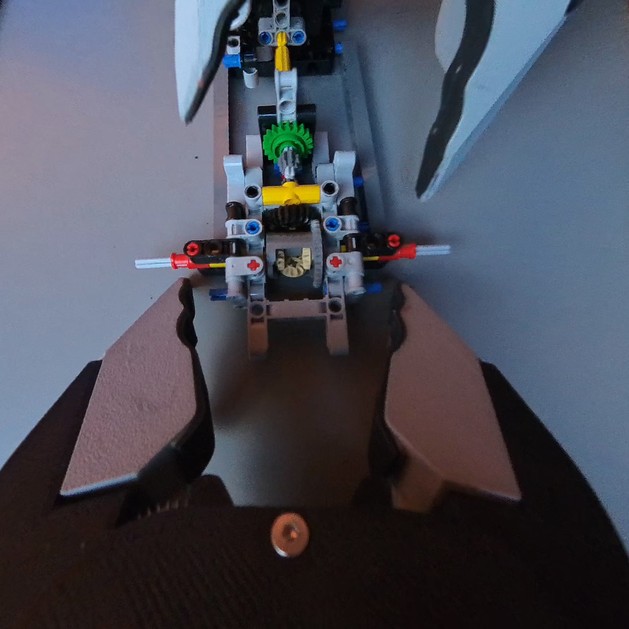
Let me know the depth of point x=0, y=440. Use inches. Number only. 5.0
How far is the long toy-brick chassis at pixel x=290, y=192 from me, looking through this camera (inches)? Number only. 5.2
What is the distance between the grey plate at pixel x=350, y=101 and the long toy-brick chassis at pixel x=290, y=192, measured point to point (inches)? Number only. 3.0
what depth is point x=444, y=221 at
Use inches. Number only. 6.5
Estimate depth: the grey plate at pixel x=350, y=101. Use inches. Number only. 6.6
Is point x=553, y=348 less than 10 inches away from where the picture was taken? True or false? True.
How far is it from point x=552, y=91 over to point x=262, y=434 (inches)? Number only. 9.3
